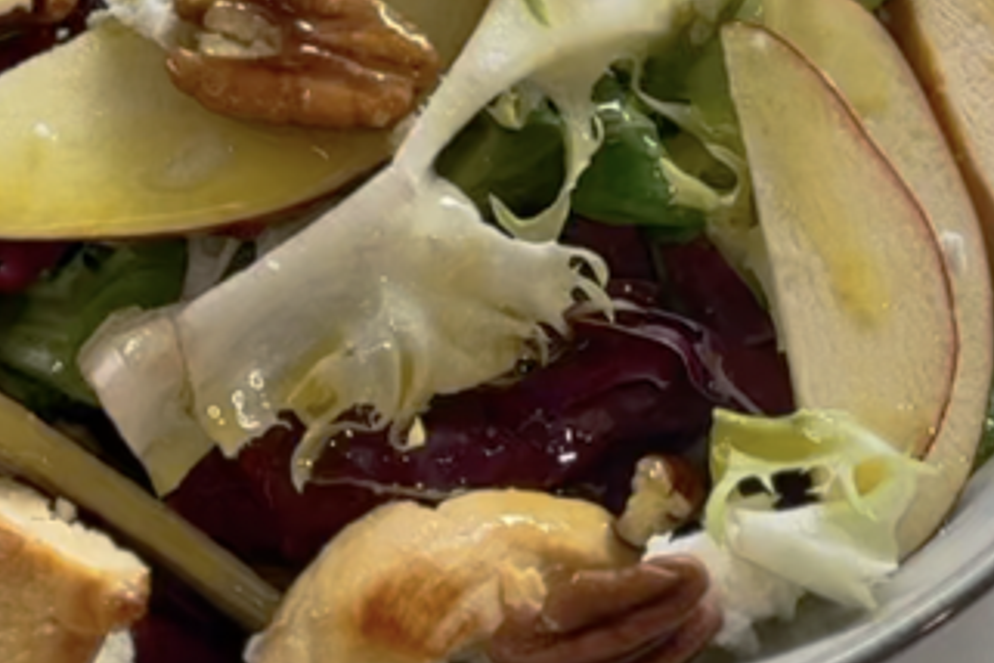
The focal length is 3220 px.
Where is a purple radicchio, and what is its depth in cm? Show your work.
Location: (524, 419)
Edges: (196, 525), (772, 333)
Span in the image = √((772 - 196)² + (525 - 333)²) = 607 px
Physical span ≈ 6.7 cm
Depth = focal length · physical span / span in the image = 3220 · 6.7 / 607 = 35.5 cm
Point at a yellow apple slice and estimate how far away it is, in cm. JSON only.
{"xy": [153, 134], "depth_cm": 34.9}
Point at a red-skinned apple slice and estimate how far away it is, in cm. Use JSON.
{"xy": [930, 184], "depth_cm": 35.8}
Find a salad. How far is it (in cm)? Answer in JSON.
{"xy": [332, 88], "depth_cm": 34.3}
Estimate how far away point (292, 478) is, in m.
0.348
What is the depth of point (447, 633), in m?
0.324
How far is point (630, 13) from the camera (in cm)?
35.3
